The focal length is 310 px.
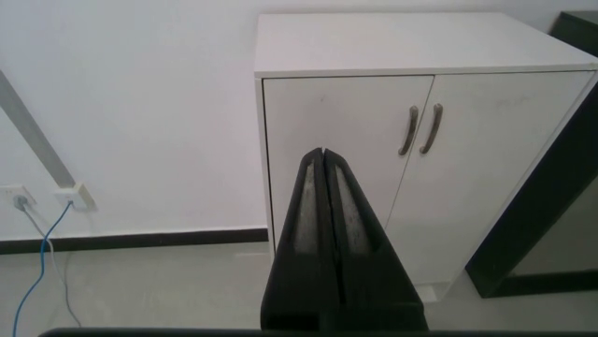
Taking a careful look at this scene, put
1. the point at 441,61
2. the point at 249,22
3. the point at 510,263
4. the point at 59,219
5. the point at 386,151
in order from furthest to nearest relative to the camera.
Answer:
the point at 59,219 → the point at 510,263 → the point at 249,22 → the point at 386,151 → the point at 441,61

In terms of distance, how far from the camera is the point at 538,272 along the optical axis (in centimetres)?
90.3

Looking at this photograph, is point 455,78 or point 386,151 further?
point 386,151

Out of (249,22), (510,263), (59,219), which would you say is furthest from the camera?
(59,219)

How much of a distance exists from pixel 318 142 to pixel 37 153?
29.41 inches

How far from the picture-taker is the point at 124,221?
0.991 meters

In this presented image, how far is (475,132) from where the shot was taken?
0.504 m

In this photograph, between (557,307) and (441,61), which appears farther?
(557,307)

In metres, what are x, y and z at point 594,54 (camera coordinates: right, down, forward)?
(0.577, -0.231, 0.586)

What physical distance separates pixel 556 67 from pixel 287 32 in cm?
40.8

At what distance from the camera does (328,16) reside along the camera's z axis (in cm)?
59.1

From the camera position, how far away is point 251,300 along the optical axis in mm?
961

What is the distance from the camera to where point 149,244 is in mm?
1062

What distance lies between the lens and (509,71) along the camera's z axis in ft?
1.421

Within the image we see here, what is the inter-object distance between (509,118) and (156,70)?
0.692m

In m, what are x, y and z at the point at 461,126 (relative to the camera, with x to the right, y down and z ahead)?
(0.267, -0.076, 0.494)

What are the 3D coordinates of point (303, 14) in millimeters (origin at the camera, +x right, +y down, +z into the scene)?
(11, -317, 606)

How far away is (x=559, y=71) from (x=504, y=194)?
0.855 feet

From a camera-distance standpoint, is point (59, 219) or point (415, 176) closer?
point (415, 176)

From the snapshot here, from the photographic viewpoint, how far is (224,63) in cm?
66.7

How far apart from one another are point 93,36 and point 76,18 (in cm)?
3.9

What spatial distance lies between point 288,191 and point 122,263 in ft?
2.626

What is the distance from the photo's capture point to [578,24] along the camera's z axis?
61.2 cm
